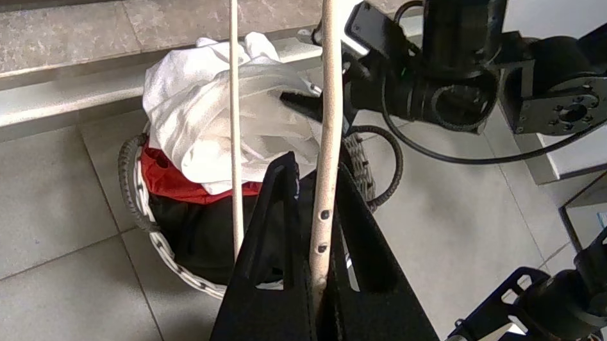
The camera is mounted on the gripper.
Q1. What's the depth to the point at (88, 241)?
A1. ~78.2 cm

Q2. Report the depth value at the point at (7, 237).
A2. ~71.1 cm

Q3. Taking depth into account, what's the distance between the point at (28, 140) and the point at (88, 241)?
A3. ~23.1 cm

